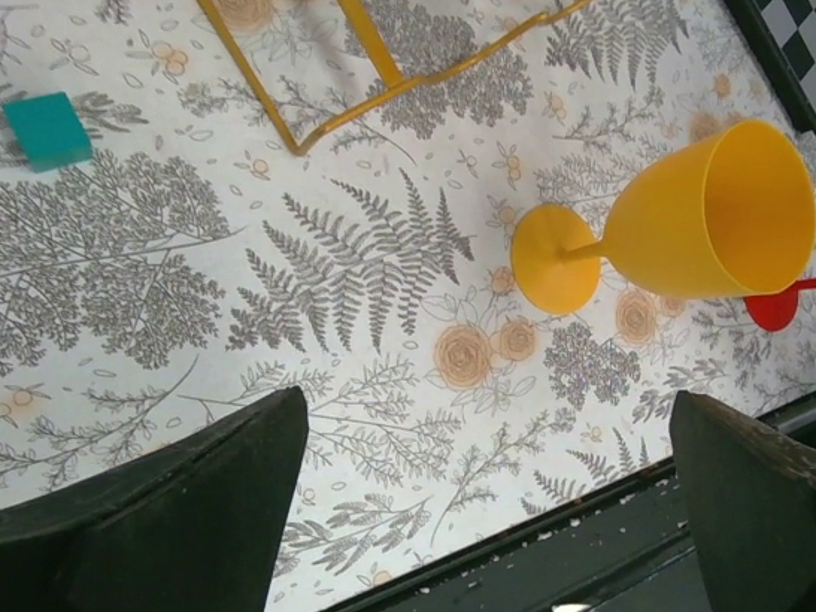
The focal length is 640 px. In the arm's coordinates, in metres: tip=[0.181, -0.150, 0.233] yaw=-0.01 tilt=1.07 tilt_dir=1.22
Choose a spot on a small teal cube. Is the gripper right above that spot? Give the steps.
Small teal cube: at (42, 117)
Spot straight below the gripper: (277, 396)
Error right in the image: about -0.110 m
Error up in the image: about 0.120 m
Image right, in the arm's axes = (cos(yaw), sin(yaw)) = (cos(-0.01), sin(-0.01)) = (1.000, -0.010)
Image up, in the arm's axes = (-sin(yaw), cos(yaw)) = (0.010, 1.000)
Move = error right * image right + error up * image up = -0.110 * (1.000, -0.010) + 0.120 * (0.010, 1.000) = (-0.109, 0.121) m
Target = tip + move = (0.181, -0.150) + (-0.109, 0.121) = (0.072, -0.029) m
Distance to move = sqrt((-0.109)^2 + 0.121^2) = 0.163 m
Lined up (within 0.02 m)? 0.163 >= 0.02, so no
